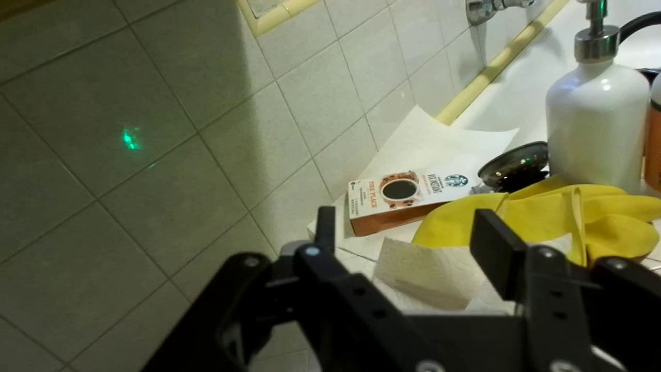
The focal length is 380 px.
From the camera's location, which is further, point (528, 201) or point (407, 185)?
point (407, 185)

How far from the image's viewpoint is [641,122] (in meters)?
0.327

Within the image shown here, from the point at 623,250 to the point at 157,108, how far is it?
1.356 feet

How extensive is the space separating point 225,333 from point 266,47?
1.243ft

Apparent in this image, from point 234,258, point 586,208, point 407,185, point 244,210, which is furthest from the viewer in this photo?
point 407,185

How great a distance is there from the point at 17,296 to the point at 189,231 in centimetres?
14.2

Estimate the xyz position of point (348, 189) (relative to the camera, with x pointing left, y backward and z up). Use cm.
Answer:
(-2.1, -51.0, -0.2)

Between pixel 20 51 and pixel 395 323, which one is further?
pixel 20 51

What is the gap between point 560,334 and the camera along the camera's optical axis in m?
0.078

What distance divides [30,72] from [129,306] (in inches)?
8.60

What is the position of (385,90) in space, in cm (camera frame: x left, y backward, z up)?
(-7.6, -55.3, 14.2)

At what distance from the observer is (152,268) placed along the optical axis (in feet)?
1.225

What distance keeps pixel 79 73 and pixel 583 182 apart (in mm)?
455

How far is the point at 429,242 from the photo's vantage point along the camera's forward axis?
383 millimetres

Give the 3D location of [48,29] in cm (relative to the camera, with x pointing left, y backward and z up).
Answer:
(21.6, -28.7, 12.0)

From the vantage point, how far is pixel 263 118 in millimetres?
425

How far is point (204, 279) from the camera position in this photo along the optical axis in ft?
1.358

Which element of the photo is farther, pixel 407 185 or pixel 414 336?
pixel 407 185

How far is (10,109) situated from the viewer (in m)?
0.281

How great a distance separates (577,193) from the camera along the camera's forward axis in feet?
1.113

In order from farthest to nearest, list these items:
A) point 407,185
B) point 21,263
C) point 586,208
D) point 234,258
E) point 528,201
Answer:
point 407,185 > point 528,201 > point 586,208 > point 21,263 > point 234,258

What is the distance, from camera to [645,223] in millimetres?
312

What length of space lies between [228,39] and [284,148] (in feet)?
0.437
